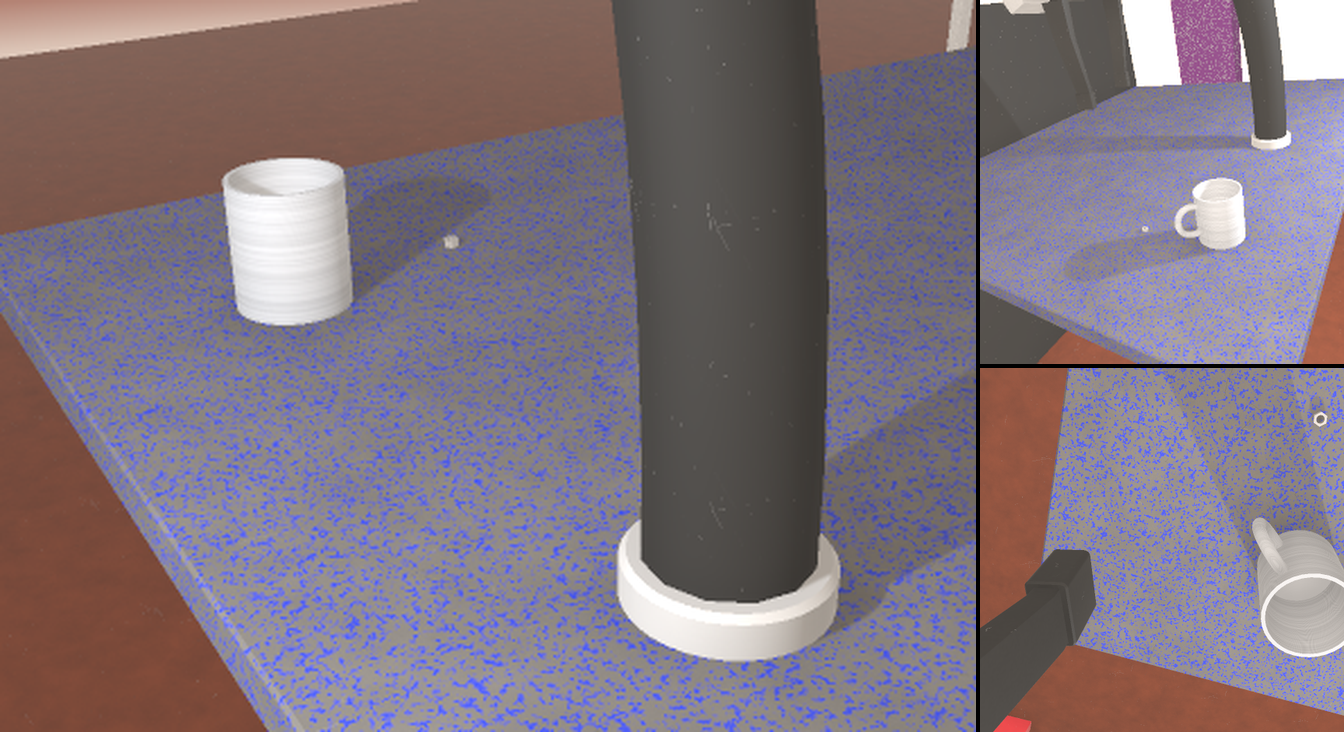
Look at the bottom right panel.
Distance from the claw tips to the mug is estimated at 28.4 centimetres.
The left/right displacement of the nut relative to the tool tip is 6.0 centimetres right.
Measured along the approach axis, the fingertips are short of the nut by 23.9 centimetres.
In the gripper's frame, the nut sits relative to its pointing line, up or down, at 0.6 centimetres up.
